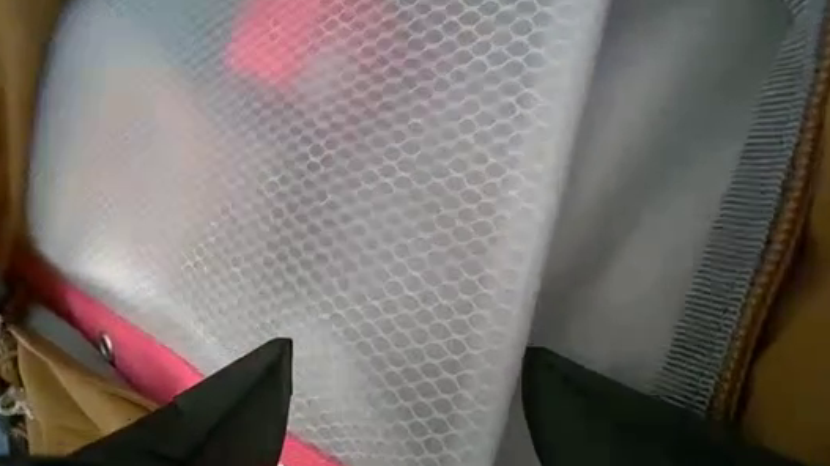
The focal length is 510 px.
Input: Move the end effector until it points at the zipper near x=792, y=210 — how far in each direction, sideways and vertical?
Output: right by 6 centimeters, up by 4 centimeters
